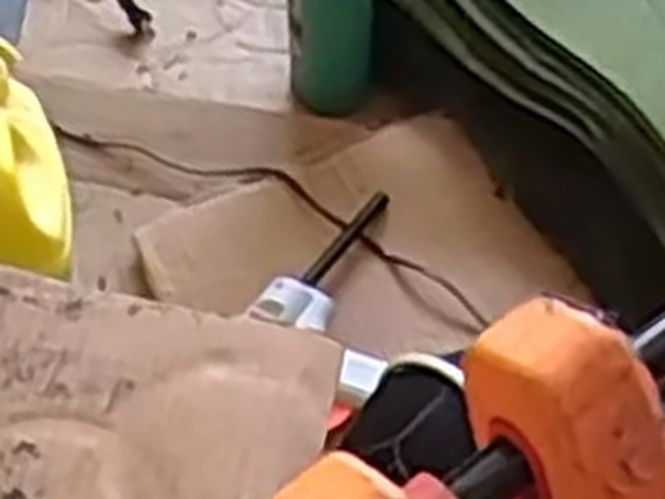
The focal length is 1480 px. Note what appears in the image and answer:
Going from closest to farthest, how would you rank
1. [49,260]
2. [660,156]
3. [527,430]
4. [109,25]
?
[527,430]
[49,260]
[660,156]
[109,25]

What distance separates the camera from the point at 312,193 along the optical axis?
109.7cm

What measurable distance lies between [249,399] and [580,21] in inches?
21.08

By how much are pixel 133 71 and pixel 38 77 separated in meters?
0.07

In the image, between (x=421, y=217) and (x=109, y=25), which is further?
(x=109, y=25)

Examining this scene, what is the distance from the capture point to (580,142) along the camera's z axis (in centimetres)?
101.6

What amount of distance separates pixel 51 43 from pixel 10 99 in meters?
0.34

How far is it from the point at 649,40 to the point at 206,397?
54.2cm

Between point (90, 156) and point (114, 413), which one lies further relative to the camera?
point (90, 156)

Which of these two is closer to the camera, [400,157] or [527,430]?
[527,430]

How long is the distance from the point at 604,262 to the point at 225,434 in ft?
1.57

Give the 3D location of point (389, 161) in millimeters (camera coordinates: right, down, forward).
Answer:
(43, -66, 1105)

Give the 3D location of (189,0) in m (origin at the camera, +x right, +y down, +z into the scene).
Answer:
(-0.120, -0.209, 1.253)

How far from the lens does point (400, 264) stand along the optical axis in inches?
41.82

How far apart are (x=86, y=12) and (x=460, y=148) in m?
0.35

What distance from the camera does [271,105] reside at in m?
1.16

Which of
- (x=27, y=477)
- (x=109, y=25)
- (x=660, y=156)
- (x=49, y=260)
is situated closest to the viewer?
(x=27, y=477)

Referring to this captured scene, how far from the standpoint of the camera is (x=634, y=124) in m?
0.97

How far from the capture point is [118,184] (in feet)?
3.67

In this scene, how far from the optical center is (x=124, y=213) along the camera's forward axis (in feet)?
3.63

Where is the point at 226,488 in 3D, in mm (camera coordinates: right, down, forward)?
(-41, 92, 573)

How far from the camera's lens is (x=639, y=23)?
1.03 metres

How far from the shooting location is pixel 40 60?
3.980 ft
